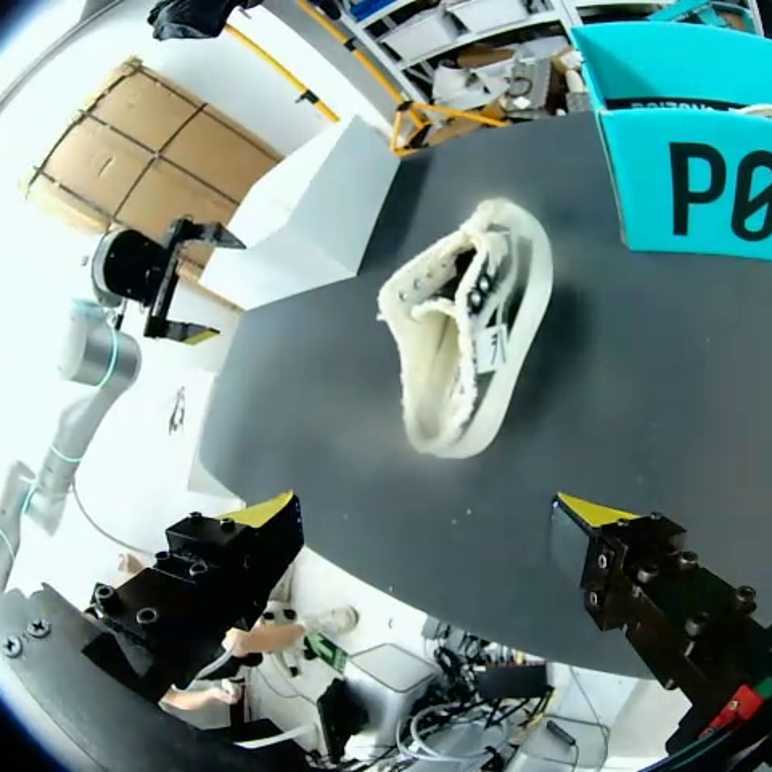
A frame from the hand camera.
How wide is the sneaker, so I know how far to open the claw? Tell me briefly. -> I'd estimate 13.7 centimeters.
How much distance separates the camera from the sneaker? Tell me briefly. -> Estimated at 24.4 centimeters.
